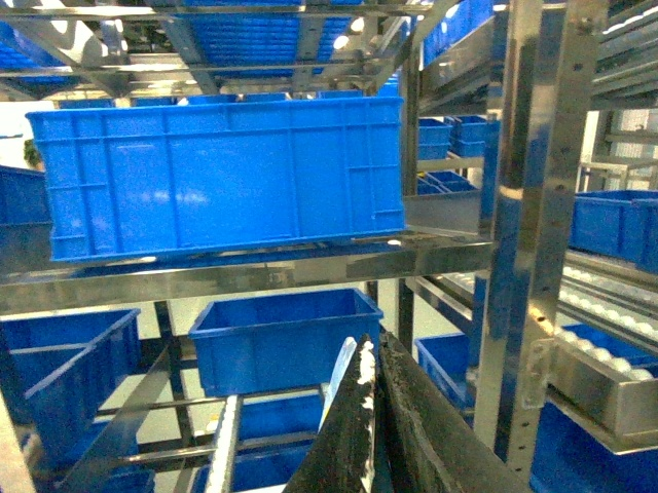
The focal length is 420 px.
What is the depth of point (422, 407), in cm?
7.1
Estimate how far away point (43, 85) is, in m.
0.980
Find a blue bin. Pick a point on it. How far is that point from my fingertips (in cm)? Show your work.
Where the fingertips would meet: pixel (375, 347), depth: about 10.0 cm
Blue bin: pixel (168, 185), depth: about 46.1 cm
Ahead = object depth - fingertip depth = 46.1 - 10.0 = 36.1 cm
Right of the fingertips: about -19.9 cm
Down from the fingertips: about -9.9 cm
Total distance = sqrt(ahead^2 + right^2 + down^2) = sqrt(36.1^2 + (-19.9)^2 + (-9.9)^2) = 42.4 cm
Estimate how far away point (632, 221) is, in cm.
103.4
